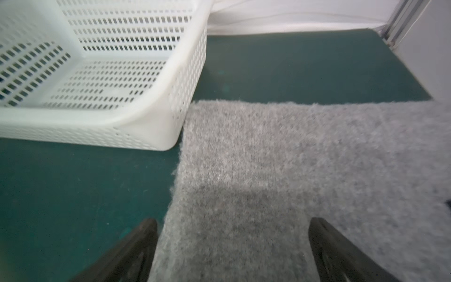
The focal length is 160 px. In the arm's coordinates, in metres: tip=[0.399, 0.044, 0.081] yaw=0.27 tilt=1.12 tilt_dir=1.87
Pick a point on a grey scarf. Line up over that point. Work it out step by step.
Grey scarf: pixel (268, 158)
Going straight down, the gripper lands at: (235, 243)
Offset right in the picture ≈ 0.036 m
Offset up in the picture ≈ 0.068 m
Picture right, in the arm's axes = (cos(yaw), sin(yaw)) = (cos(0.27), sin(0.27)) = (0.964, 0.267)
Picture up, in the arm's axes = (-sin(yaw), cos(yaw)) = (-0.267, 0.964)
Move = offset right × picture right + offset up × picture up = 0.036 × (0.964, 0.267) + 0.068 × (-0.267, 0.964) = (0.017, 0.075) m
Target = tip + move = (0.399, 0.044) + (0.017, 0.075) = (0.416, 0.119) m
Length of the move = √(0.017² + 0.075²) = 0.077 m
Lined up before moving (within 0.02 m)? 0.077 ≥ 0.02, so no
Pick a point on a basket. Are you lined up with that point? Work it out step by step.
Basket: pixel (97, 116)
Going straight down, the gripper lands at: (235, 243)
Offset right in the picture ≈ -0.099 m
Offset up in the picture ≈ 0.065 m
Picture right, in the arm's axes = (cos(yaw), sin(yaw)) = (cos(0.27), sin(0.27)) = (0.964, 0.267)
Picture up, in the arm's axes = (-sin(yaw), cos(yaw)) = (-0.267, 0.964)
Move = offset right × picture right + offset up × picture up = -0.099 × (0.964, 0.267) + 0.065 × (-0.267, 0.964) = (-0.113, 0.036) m
Target = tip + move = (0.399, 0.044) + (-0.113, 0.036) = (0.286, 0.080) m
Length of the move = √((-0.113)² + 0.036²) = 0.119 m
Lined up (within 0.02 m)? 0.119 ≥ 0.02, so no
